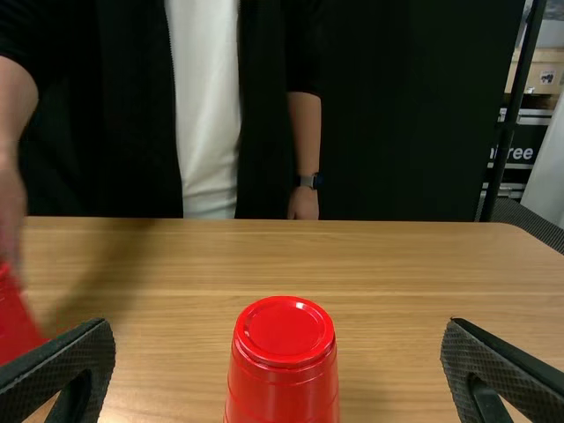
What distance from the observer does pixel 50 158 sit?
619 mm

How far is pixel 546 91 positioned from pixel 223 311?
2.268m

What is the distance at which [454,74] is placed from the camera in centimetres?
74.2

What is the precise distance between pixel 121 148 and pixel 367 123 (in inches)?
20.15

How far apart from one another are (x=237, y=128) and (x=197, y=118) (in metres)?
0.071

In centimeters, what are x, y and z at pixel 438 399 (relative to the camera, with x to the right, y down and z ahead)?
(14.0, 16.2, 29.3)

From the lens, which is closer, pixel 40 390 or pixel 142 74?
pixel 40 390

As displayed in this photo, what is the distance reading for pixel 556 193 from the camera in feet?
5.856

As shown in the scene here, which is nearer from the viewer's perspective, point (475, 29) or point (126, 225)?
point (126, 225)

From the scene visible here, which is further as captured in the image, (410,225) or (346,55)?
(346,55)

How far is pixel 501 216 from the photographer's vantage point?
1612mm

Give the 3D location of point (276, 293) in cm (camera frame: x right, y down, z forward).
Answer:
(0.0, 10.1, 43.4)

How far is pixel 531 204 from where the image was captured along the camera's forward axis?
6.260 feet

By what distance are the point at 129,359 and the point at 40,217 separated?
447mm

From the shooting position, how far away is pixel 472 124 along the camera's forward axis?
78.2cm

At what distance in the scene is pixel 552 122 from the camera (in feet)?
5.968

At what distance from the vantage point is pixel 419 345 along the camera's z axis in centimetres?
35.1

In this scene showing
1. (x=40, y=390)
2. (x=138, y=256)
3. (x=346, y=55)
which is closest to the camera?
(x=40, y=390)

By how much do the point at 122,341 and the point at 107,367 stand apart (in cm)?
29.8

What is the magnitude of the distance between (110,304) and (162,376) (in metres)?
0.140

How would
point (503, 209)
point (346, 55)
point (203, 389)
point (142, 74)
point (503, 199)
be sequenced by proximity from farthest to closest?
point (503, 199)
point (503, 209)
point (346, 55)
point (142, 74)
point (203, 389)

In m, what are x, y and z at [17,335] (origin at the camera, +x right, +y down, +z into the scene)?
(-0.210, 0.099, 0.274)

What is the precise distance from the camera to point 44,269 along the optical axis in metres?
0.475
